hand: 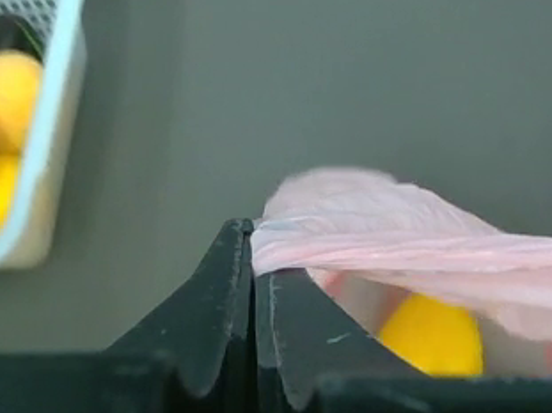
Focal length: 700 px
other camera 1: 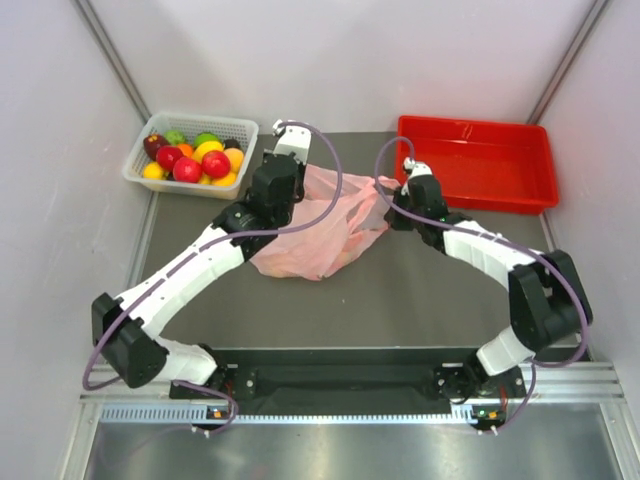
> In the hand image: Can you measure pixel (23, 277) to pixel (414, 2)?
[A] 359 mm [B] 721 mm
[A]
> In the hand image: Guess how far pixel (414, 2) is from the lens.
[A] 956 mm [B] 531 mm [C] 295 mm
[B]
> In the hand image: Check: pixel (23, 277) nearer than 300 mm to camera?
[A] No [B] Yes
[A]
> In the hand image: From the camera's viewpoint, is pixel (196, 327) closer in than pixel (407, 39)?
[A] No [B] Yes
[B]
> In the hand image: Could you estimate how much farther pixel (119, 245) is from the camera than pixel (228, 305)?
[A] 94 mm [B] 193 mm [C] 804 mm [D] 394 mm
[D]
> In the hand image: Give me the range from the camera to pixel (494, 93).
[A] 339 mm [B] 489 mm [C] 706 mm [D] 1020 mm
[B]
